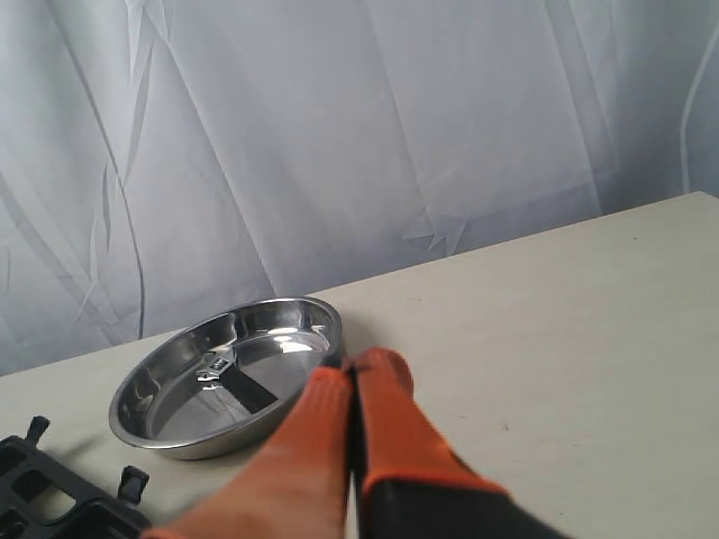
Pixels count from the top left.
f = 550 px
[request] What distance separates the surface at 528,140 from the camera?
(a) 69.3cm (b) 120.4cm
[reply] a
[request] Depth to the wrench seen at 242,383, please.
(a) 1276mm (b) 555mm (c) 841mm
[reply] b
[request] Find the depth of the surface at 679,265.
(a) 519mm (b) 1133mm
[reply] a
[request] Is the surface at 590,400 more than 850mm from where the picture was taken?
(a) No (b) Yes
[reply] a
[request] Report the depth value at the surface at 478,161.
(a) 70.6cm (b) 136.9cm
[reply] a
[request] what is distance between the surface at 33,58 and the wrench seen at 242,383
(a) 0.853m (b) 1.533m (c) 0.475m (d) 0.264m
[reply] c
